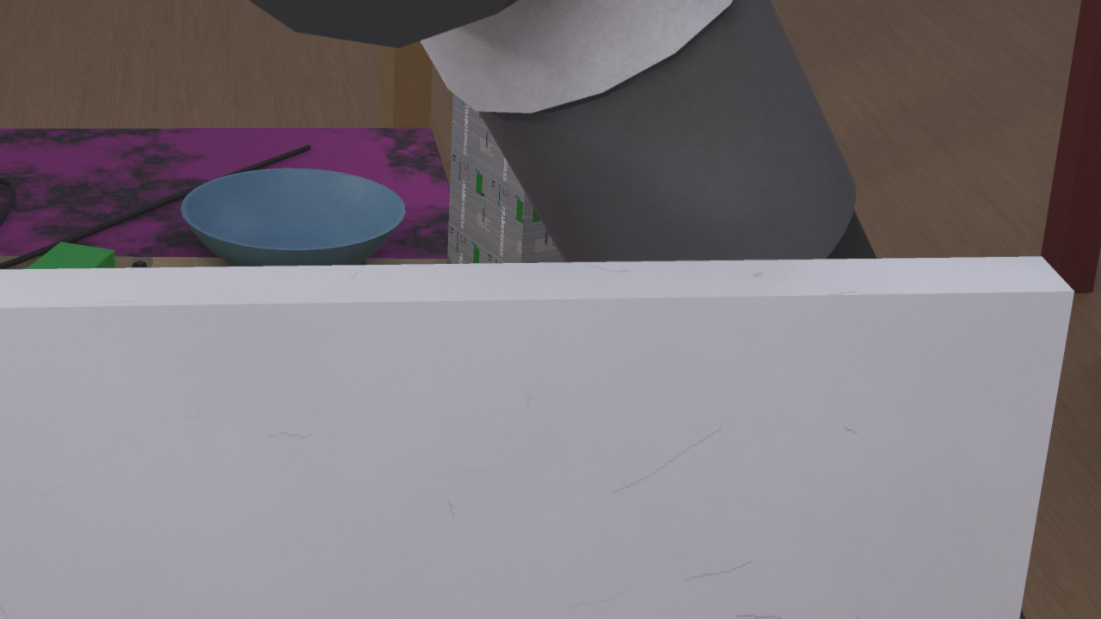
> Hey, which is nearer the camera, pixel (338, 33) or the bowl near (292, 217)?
Pixel (338, 33) is closer to the camera.
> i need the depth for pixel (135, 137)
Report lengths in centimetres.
Estimated at 163 centimeters.
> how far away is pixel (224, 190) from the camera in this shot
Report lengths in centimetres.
About 145 centimeters from the camera.
